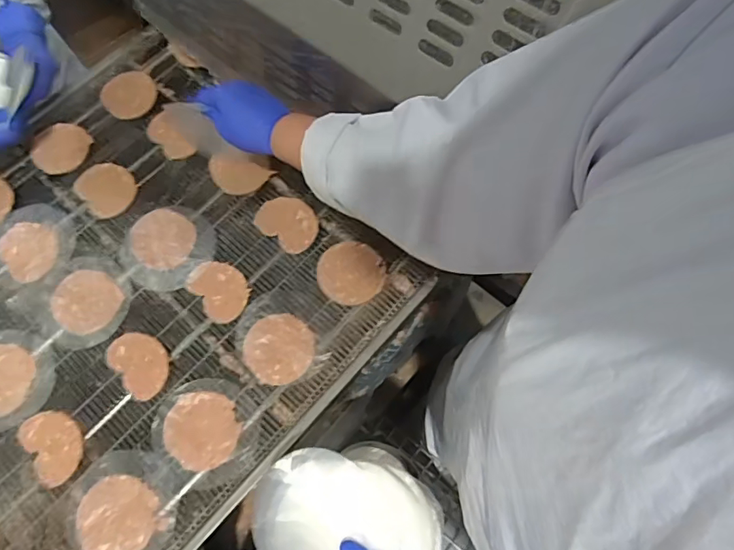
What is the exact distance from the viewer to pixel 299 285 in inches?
25.65

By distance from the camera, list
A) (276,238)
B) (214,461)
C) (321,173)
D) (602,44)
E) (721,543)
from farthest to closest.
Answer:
(276,238) → (214,461) → (321,173) → (602,44) → (721,543)

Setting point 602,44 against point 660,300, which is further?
point 602,44

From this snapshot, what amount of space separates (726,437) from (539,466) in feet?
0.306

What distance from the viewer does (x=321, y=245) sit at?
67.6cm

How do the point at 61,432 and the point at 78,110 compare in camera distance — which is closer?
the point at 61,432

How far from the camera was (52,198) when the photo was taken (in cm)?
71.2

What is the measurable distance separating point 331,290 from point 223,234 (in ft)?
0.567

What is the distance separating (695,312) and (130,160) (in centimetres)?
73.5

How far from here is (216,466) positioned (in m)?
0.568

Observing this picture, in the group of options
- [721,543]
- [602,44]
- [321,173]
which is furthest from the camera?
[321,173]

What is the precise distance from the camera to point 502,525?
28.8cm

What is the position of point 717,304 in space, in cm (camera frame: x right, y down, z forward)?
(12.1, 1.0, 17.9)

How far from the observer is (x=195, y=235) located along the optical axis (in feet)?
2.226

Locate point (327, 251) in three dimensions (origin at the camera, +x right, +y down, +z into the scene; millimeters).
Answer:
(-53, -30, 657)

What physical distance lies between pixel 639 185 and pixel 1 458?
0.684 metres

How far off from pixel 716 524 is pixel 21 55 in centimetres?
88.0

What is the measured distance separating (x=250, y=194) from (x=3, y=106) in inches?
14.39

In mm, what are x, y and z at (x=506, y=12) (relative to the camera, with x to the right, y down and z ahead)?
(112, -214, 414)

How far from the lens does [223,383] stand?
0.603 meters

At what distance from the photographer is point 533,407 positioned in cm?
25.1

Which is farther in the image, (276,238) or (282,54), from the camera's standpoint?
(276,238)

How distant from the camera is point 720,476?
166mm
